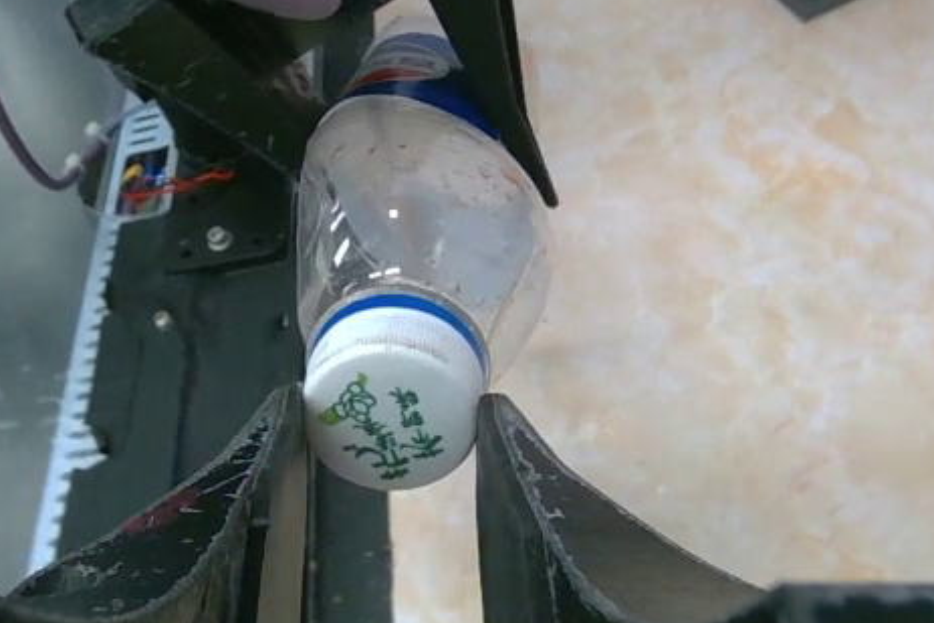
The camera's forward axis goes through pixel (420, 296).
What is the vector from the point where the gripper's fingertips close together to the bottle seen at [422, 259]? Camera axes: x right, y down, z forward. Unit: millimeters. (4, -28, 25)
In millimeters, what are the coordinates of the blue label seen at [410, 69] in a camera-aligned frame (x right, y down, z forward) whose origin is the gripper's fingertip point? (1, -82, 89)
